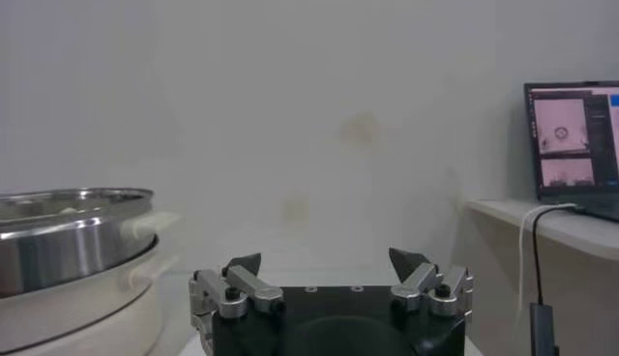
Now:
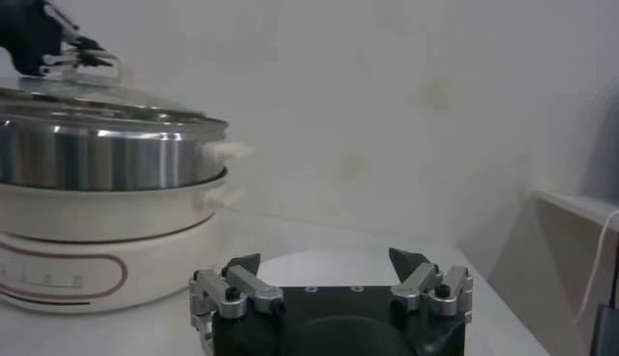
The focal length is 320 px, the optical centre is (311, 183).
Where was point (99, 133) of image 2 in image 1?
[2, 237]
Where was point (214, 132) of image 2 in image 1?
[135, 206]
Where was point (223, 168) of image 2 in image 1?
[154, 239]
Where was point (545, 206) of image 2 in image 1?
[478, 214]
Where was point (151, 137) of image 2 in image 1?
[64, 228]
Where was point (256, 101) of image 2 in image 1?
[191, 161]
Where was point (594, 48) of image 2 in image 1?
[485, 71]
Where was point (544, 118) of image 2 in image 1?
[459, 136]
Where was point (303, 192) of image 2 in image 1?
[252, 242]
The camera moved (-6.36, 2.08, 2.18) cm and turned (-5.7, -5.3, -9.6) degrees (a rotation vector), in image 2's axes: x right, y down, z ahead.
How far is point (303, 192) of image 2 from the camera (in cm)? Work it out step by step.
Same point in image 1: (252, 242)
Lens distortion: small
Corrected for the turn = (252, 242) rotated by (5.7, 5.3, 9.6) degrees = (276, 201)
Shift in x = 276 - 303 = -27 px
Pixels from centre = 276 - 311 = -35 px
Depth = (focal length × move right - pixels from centre × move ahead) / shift = (320 × (-6.36) - (-35) × 2.18) / (-27) = (-2035.2 - (-76.3)) / (-27) = -1958.9 / (-27) = 72.6 cm
